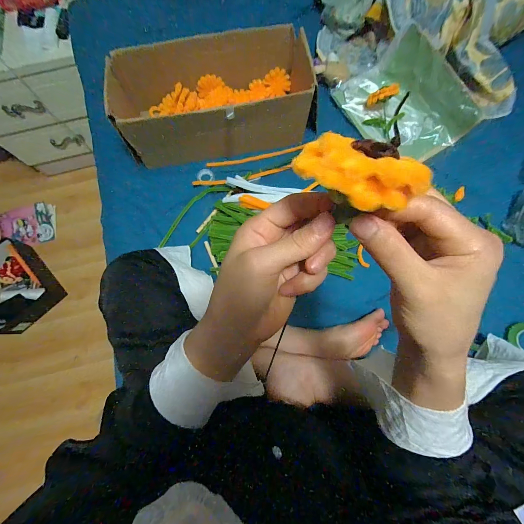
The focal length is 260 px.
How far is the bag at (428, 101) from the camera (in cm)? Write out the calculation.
Edges: (390, 42), (467, 134)
True size: about 28.3 cm
Size in pixels = sqrt((467 - 390)^2 + (134 - 42)^2) = 120 px
Distance from the camera = focal length * true size / size in pixels = 260 * 28.3 / 120 = 61.3 cm
